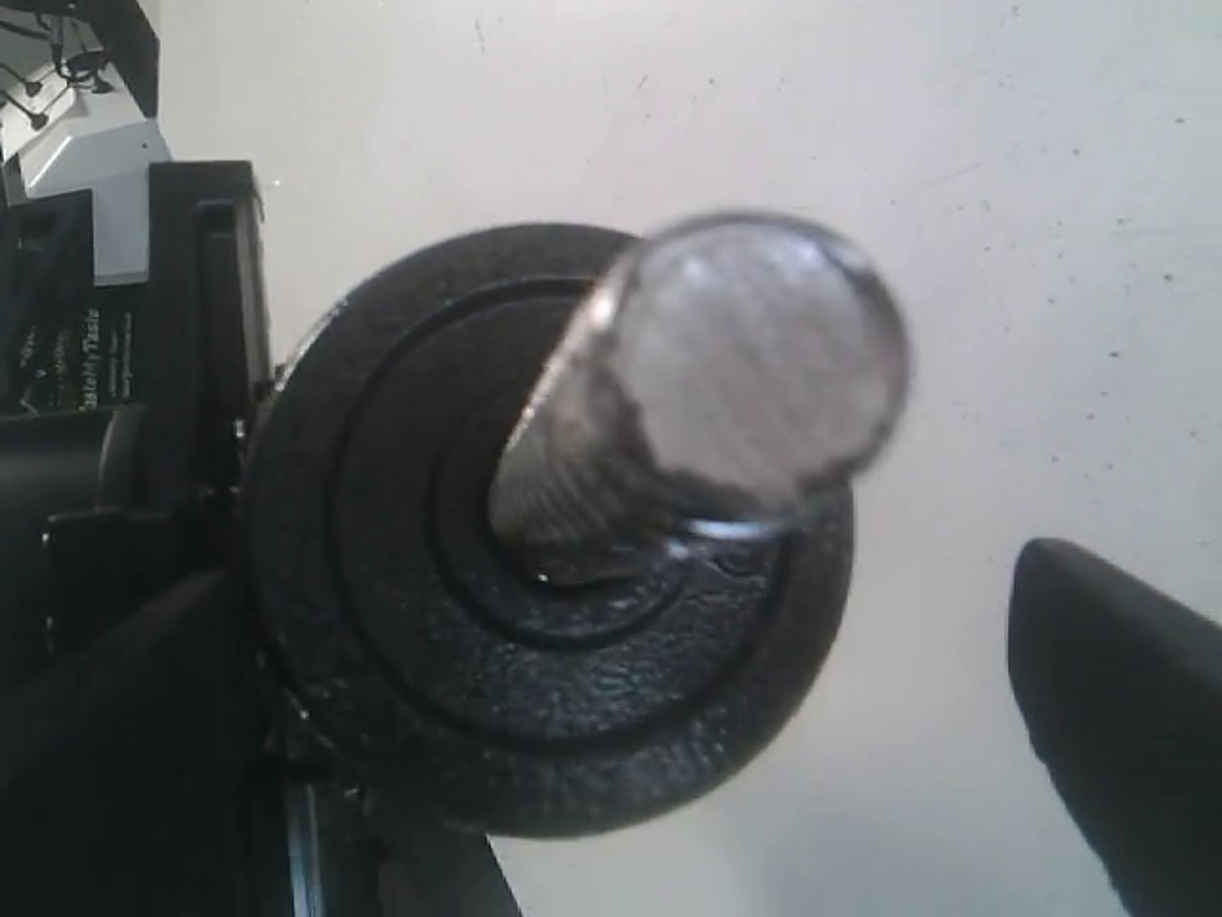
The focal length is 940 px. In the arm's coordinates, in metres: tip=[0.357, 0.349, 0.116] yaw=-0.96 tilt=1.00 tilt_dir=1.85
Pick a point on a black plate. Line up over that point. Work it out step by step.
Black plate: at (556, 631)
Going straight down, the gripper lands at: (1088, 566)
Gap right in the image: about 0.013 m, ignoring height (the point only appears left of the landing spot because of the viewpoint)
Gap up in the image: about 0.010 m, ignoring height (the point only appears below the landing spot because of the viewpoint)
Image right, in the arm's axes = (cos(yaw), sin(yaw)) = (cos(-0.96), sin(-0.96)) = (0.574, -0.819)
Image up, in the arm's axes = (-sin(yaw), cos(yaw)) = (0.819, 0.574)
Move = gap right * image right + gap up * image up = 0.013 * (0.574, -0.819) + 0.010 * (0.819, 0.574) = (0.016, -0.005) m
Goal = tip + move = (0.357, 0.349) + (0.016, -0.005) = (0.373, 0.344) m
Distance to move = sqrt(0.016^2 + (-0.005)^2) = 0.017 m
Lined up before moving (within 0.02 m)? 0.017 < 0.02, so yes
